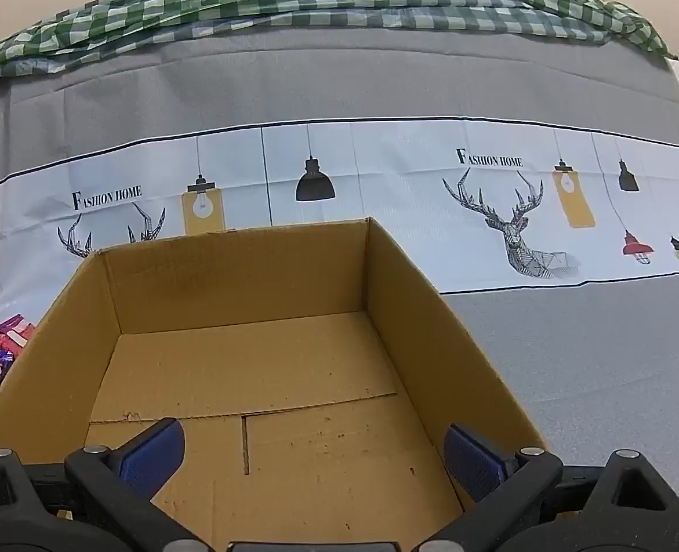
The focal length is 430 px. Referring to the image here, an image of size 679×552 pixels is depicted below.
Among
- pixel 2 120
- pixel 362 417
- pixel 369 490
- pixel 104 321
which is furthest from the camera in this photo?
pixel 2 120

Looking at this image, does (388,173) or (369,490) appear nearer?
(369,490)

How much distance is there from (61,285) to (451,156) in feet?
2.149

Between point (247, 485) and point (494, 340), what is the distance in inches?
12.43

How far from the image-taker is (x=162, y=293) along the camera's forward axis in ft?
1.370

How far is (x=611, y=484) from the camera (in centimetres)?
6.6

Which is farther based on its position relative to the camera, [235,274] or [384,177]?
[384,177]

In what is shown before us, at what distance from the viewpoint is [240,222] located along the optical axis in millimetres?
634

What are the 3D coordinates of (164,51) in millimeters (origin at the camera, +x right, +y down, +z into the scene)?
(-266, -363, 581)

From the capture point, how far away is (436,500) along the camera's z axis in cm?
24.9

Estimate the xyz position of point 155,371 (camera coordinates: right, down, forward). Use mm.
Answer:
(-176, 89, 380)

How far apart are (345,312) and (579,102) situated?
2.209 ft

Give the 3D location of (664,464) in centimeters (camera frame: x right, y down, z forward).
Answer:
(29.6, 15.6, 27.9)

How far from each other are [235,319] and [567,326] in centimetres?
39.5

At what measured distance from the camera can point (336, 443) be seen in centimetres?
30.3

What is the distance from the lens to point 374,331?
16.94 inches

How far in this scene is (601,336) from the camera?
0.458 metres

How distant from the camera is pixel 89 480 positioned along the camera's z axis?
0.069 meters

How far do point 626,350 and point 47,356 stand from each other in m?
0.584

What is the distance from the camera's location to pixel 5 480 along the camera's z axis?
6.5 centimetres

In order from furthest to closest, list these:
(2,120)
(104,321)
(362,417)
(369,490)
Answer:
1. (2,120)
2. (104,321)
3. (362,417)
4. (369,490)

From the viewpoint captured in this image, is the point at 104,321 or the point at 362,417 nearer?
the point at 362,417

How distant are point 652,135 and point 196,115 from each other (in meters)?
0.945
